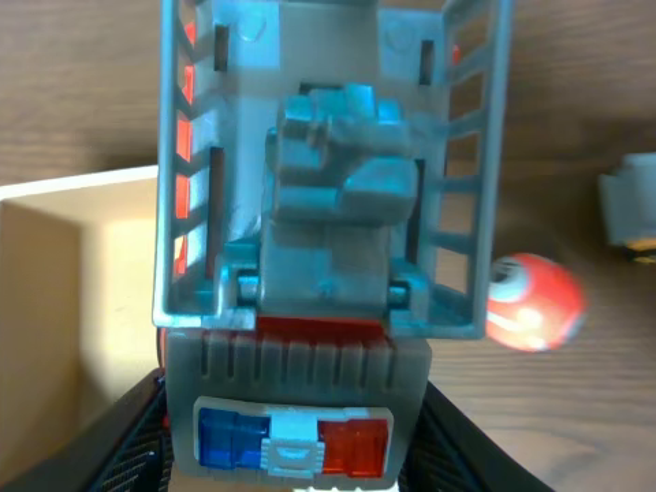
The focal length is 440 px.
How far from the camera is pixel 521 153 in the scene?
1.084 ft

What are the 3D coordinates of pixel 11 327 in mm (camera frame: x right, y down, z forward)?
(-193, 50, 252)

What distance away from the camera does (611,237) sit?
28.7 cm

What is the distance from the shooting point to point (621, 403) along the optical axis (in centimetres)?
30.0

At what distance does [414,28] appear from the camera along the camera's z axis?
0.273 feet

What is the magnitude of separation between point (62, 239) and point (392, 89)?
1.032 ft

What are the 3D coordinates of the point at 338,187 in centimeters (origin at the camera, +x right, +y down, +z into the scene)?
(0.1, -0.9, 6.7)

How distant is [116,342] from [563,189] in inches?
13.59

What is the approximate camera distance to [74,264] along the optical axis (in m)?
0.332

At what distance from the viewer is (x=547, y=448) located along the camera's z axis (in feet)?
0.979

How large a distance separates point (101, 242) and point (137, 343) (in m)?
0.087

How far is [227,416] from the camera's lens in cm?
7.2

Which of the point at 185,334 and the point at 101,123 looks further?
the point at 101,123

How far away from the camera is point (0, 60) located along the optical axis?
374 mm

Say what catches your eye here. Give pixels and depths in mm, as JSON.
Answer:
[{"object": "red ball", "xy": [529, 301], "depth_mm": 260}, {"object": "grey toy truck", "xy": [330, 205], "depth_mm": 67}]

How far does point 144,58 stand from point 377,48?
1.147ft

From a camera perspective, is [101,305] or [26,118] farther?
[26,118]

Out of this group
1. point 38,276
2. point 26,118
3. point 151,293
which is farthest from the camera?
point 26,118
